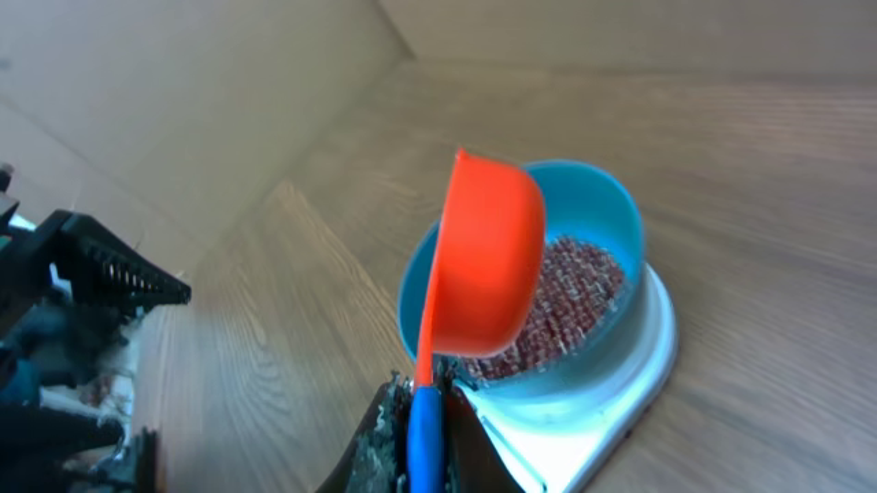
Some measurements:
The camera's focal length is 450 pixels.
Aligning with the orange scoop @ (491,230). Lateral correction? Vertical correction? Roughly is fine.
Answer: Just 14 millimetres right and 28 millimetres up.
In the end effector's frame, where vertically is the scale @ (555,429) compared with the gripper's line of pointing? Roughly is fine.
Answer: Offset is 153 millimetres down.
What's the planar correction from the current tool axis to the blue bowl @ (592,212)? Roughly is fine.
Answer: You'd move 109 millimetres right and 38 millimetres down.
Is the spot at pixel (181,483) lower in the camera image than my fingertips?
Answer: Yes.
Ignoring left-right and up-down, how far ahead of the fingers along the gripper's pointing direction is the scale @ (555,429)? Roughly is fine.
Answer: The scale @ (555,429): 136 millimetres.
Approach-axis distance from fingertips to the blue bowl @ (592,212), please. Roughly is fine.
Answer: The blue bowl @ (592,212): 222 millimetres.
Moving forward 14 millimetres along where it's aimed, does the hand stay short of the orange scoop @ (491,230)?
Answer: yes
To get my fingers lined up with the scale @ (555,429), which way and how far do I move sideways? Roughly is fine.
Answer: It comes to 76 millimetres right.
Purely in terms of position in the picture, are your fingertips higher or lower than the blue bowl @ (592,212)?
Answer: The fingertips are lower in the picture.
